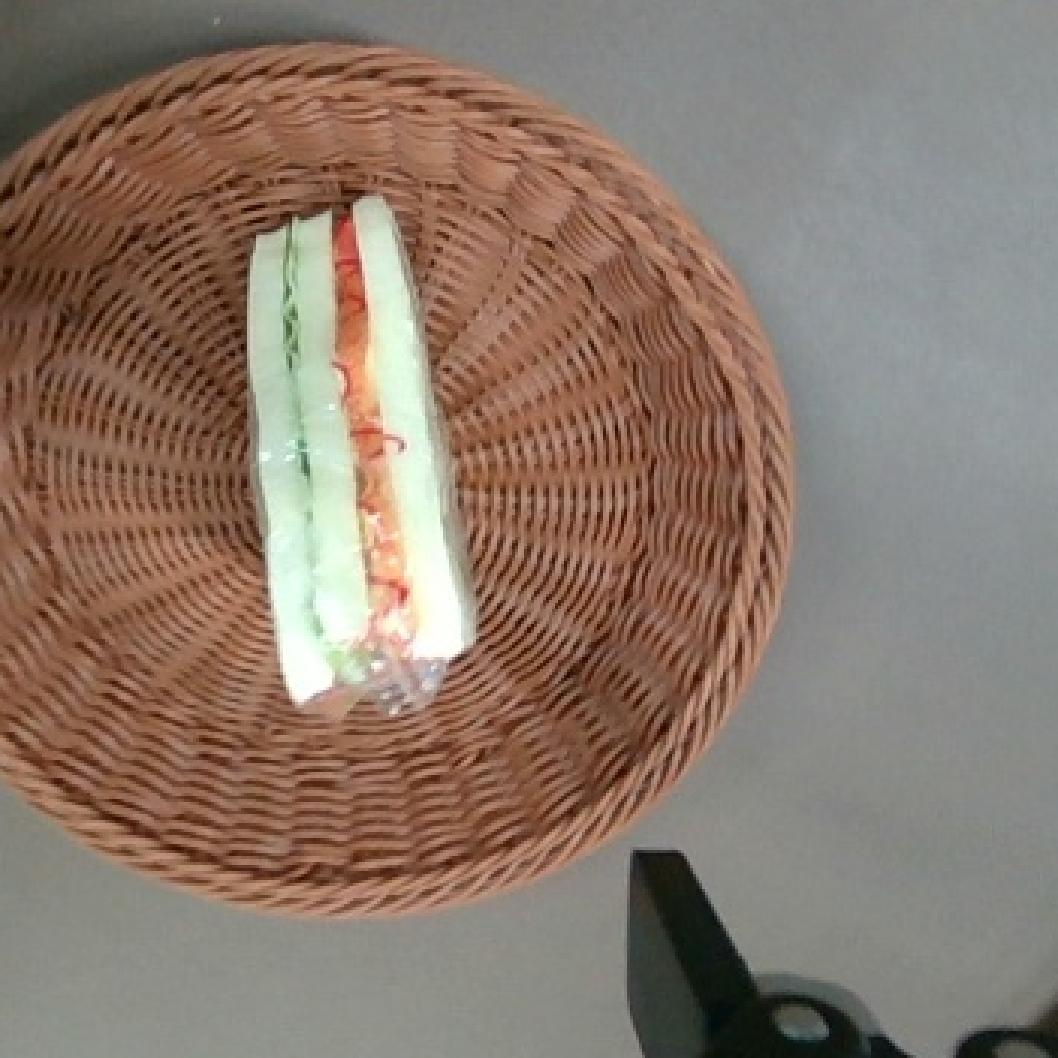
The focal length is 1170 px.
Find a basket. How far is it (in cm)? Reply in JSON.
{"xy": [58, 438], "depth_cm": 40.1}
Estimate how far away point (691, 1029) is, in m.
0.117
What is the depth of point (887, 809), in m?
0.458
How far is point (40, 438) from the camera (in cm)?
40.2
